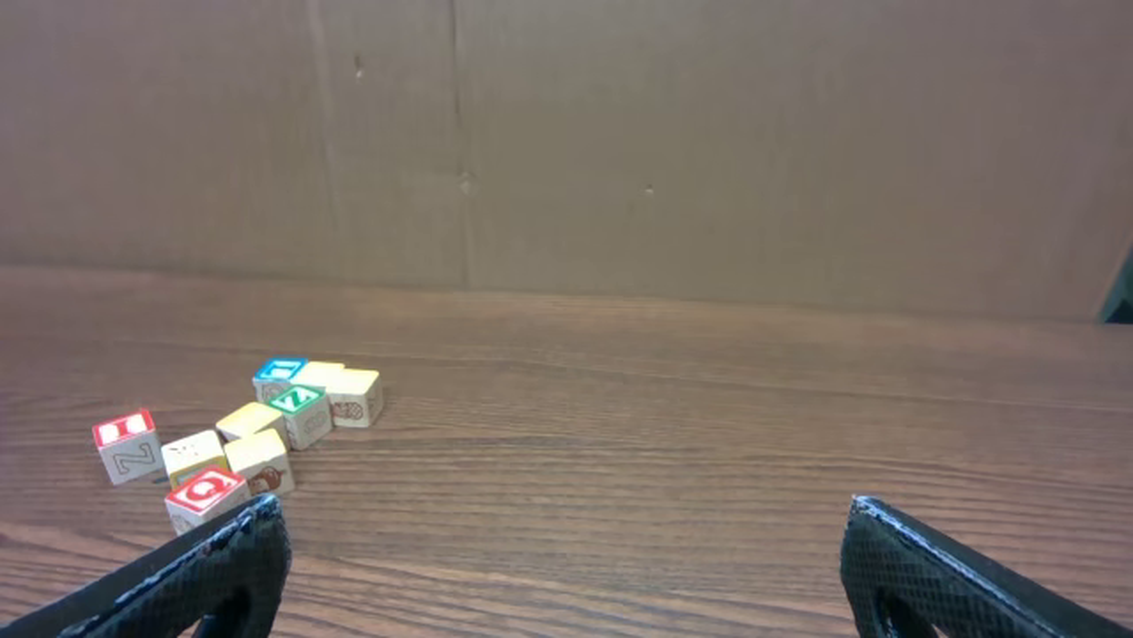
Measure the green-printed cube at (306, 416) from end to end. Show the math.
Actual span ≈ 4.1 cm
Edges: (291, 387), (318, 439)
Apparent span = √((318 − 291)² + (439 − 387)²) = 59 px
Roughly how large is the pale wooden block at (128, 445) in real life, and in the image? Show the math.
Actual span ≈ 4.0 cm
Edges: (119, 417), (139, 475)
Apparent span = √((139 − 119)² + (475 − 417)²) = 61 px
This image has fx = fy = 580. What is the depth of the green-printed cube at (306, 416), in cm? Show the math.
Depth = focal length × actual span / apparent span = 580 × 4.1 / 59 = 40.3 cm
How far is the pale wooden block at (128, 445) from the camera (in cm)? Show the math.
Depth = focal length × actual span / apparent span = 580 × 4.0 / 61 = 38.0 cm
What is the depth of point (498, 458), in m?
0.39
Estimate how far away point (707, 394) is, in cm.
46.6
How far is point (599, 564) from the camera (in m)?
0.31
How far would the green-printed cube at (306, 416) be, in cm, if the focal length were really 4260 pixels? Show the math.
Depth = focal length × actual span / apparent span = 4260 × 4.1 / 59 = 296.0 cm
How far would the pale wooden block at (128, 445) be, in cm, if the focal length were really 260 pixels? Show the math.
Depth = focal length × actual span / apparent span = 260 × 4.0 / 61 = 17.0 cm
